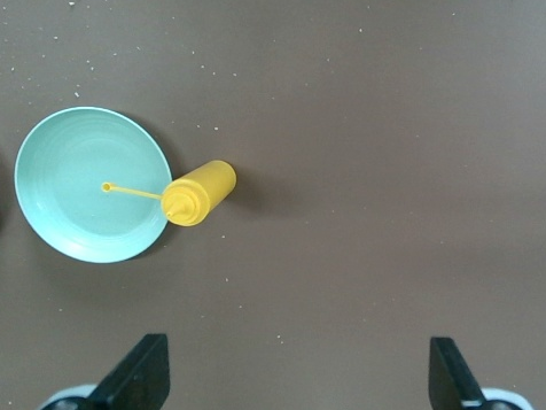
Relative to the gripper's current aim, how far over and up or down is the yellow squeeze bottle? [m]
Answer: 0.121 m to the left, 0.019 m up
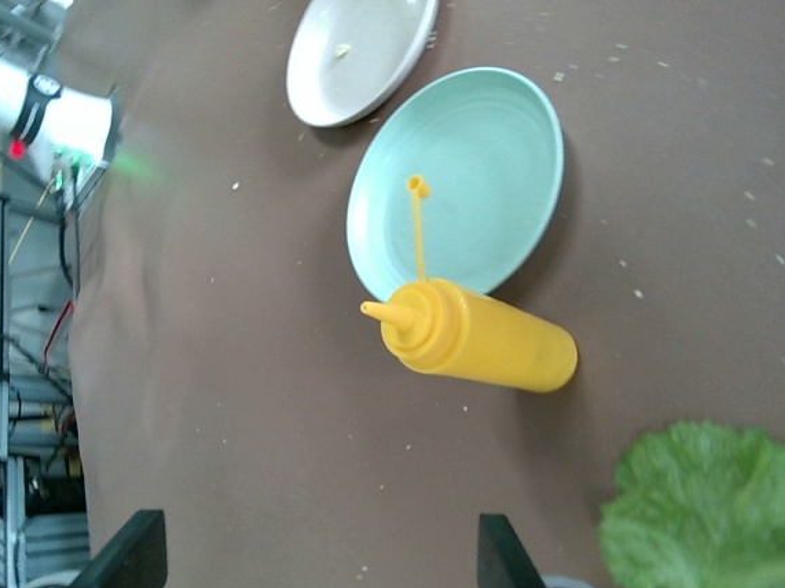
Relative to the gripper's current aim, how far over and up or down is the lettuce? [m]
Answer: 0.190 m to the right, 0.058 m down
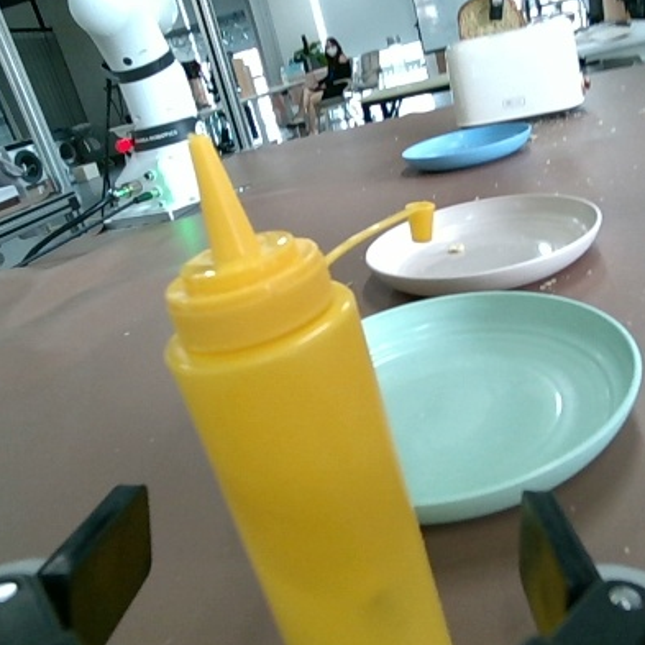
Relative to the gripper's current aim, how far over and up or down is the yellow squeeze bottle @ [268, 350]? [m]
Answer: 0.014 m to the left, 0.046 m up
